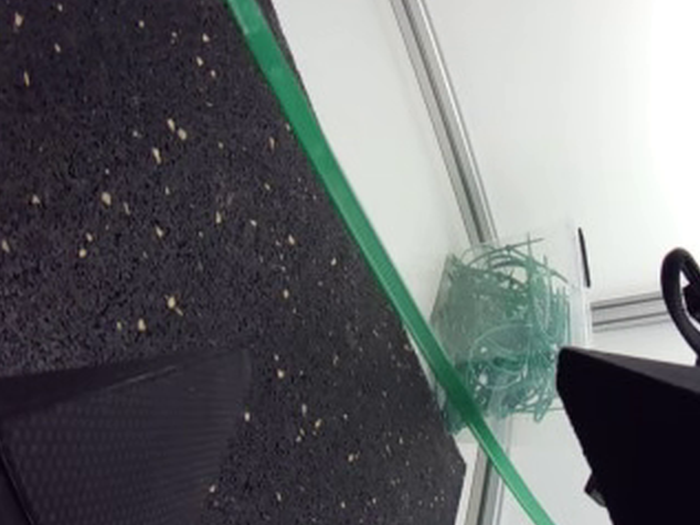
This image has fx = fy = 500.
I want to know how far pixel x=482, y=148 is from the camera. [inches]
29.5 inches
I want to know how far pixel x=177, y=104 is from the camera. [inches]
9.5 inches
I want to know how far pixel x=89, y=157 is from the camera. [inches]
7.5 inches
